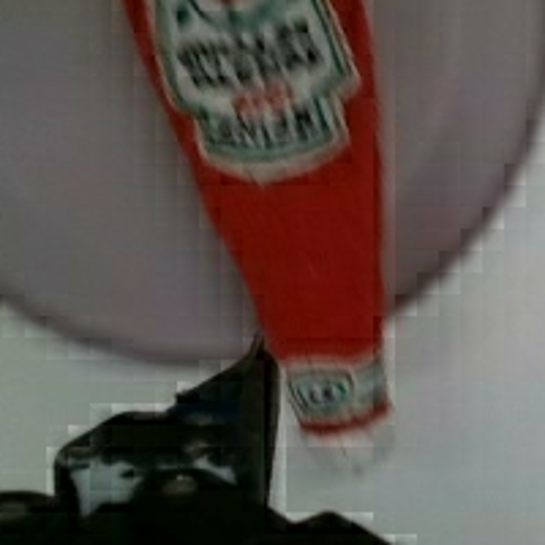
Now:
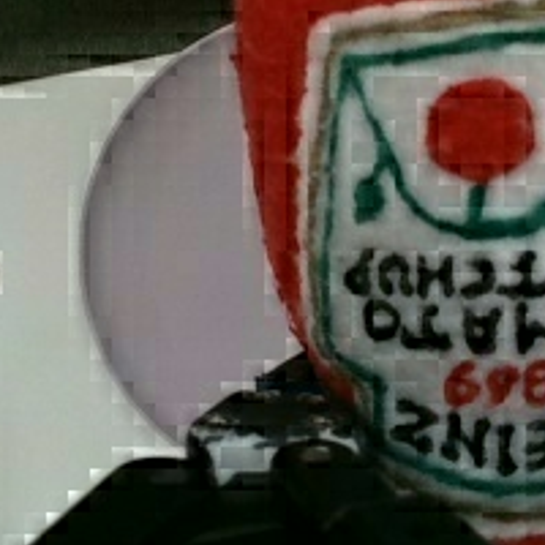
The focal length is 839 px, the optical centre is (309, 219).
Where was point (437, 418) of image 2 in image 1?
moved
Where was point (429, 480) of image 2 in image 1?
moved
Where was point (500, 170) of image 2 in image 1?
moved
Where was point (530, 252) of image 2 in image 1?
moved
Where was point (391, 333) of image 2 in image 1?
moved
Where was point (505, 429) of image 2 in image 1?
moved
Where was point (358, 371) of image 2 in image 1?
moved
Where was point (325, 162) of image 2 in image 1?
moved
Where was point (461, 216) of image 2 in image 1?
moved
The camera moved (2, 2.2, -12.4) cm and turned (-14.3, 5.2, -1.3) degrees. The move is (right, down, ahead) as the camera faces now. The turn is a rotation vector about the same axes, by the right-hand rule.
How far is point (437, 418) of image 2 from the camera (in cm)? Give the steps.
In image 1: it moved, so can't triangulate
Depth ≈ 11.8 cm
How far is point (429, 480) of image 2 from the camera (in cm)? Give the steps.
In image 1: it moved, so can't triangulate
Depth ≈ 11.7 cm
